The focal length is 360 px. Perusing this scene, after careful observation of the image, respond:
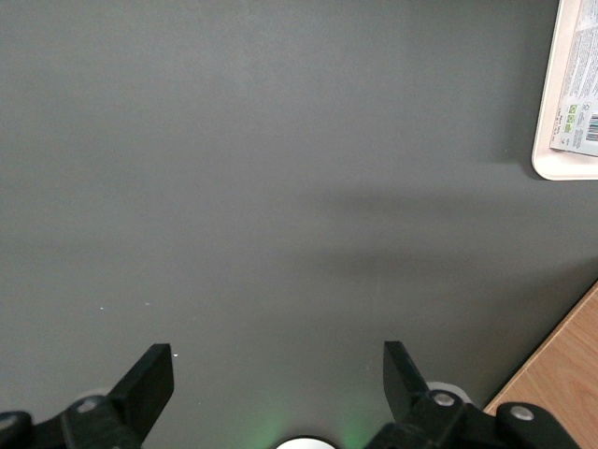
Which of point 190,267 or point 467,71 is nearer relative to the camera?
point 467,71

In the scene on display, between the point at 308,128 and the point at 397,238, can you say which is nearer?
the point at 308,128

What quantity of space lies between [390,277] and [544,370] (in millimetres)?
278

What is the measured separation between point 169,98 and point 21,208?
1.000ft

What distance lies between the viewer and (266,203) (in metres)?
0.542

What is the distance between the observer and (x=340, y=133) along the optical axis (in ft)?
1.646

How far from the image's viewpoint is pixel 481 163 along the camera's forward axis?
50.3 cm

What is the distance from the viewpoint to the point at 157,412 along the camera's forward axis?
13.1 centimetres

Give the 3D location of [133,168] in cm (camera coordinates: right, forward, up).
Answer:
(-25.1, 53.6, 9.0)

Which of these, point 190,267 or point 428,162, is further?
point 190,267

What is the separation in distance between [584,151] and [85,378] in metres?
0.880

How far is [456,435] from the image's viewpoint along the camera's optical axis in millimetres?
92

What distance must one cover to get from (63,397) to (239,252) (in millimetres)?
478

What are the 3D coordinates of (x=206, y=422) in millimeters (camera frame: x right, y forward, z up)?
(-183, 693, -371)

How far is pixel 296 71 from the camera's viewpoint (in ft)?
1.572

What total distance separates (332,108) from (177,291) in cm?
38.1

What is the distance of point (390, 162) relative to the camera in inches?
20.08

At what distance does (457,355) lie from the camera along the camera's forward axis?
60.9cm

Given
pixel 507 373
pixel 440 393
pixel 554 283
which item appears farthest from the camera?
pixel 507 373

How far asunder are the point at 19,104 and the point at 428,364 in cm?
75.1

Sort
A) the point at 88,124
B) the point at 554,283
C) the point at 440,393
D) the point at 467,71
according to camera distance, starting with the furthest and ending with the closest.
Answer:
the point at 554,283 > the point at 88,124 > the point at 467,71 > the point at 440,393

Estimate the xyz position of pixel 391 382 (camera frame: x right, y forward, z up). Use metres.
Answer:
(0.034, 0.136, -0.058)

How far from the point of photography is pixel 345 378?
25.16 inches
